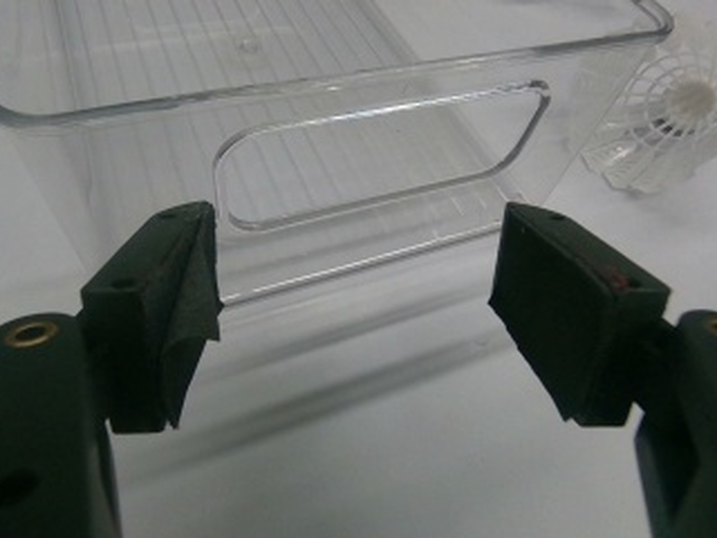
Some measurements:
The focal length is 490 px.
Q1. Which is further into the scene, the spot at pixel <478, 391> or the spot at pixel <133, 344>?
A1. The spot at pixel <478, 391> is further.

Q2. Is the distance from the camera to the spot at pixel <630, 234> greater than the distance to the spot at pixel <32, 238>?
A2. yes

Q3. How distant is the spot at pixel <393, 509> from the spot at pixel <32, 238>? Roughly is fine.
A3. Approximately 14 centimeters.

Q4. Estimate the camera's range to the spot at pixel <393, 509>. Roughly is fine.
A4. About 13 centimeters.

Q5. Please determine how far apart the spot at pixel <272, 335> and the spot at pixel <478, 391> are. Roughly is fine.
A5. That's roughly 7 centimeters.

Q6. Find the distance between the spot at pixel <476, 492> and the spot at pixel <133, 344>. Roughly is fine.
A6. approx 10 centimeters

